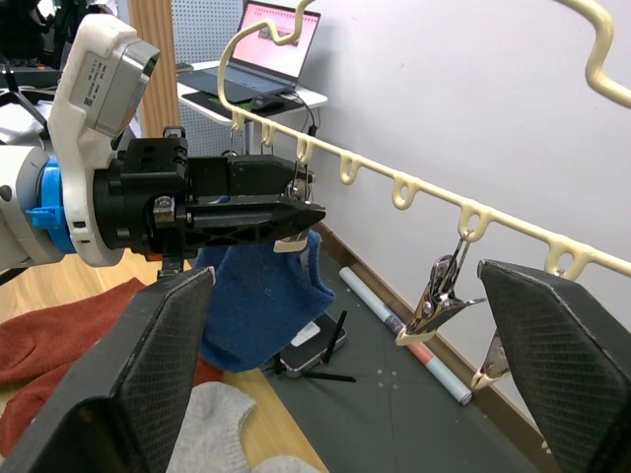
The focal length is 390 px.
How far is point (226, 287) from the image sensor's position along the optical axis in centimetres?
27.9

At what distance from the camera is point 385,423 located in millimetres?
984

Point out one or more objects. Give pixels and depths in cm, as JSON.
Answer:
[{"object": "royal blue sock", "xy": [261, 302], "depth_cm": 28.8}]

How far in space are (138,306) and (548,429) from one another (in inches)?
3.34

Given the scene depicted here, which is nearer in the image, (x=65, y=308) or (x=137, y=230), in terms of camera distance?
(x=137, y=230)

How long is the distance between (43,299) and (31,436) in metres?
0.428

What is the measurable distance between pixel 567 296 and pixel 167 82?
1.551 feet

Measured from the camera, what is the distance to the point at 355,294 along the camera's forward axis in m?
1.345

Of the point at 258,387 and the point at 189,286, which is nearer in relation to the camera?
the point at 189,286

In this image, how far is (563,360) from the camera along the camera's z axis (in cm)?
7.2

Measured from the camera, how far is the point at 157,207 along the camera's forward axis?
0.566 ft

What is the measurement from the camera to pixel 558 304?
7.4cm

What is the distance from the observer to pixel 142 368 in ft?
0.211

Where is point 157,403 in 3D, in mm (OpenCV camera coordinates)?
(-28, 30, 69)

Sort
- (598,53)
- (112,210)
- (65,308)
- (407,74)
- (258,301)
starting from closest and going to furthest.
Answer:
(598,53), (112,210), (258,301), (65,308), (407,74)

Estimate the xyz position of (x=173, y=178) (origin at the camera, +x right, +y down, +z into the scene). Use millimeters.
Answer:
(-64, -25, 173)

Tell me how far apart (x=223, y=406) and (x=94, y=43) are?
0.931ft

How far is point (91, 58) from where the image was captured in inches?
5.72
